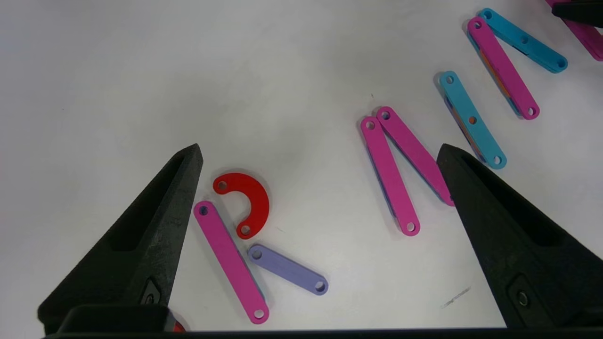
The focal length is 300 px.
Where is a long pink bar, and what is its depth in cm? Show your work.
Pixel: (224, 250)
Opposite edges: (199, 202), (263, 321)
Span in pixels = sqrt((263 - 199)^2 + (321 - 202)^2) = 135 px
Actual span ≈ 13.1 cm
Distance from the camera = focal length * actual span / span in pixels = 300 * 13.1 / 135 = 29.1 cm
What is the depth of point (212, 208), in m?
0.295
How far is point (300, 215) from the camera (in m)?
0.313
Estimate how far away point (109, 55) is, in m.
0.312
